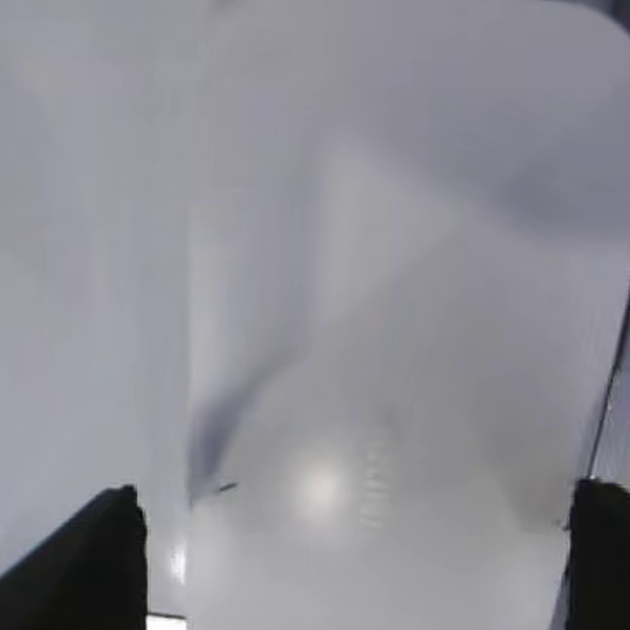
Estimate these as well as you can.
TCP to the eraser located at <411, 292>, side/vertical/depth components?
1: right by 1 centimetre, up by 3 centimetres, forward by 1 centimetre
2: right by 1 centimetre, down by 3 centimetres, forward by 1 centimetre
1
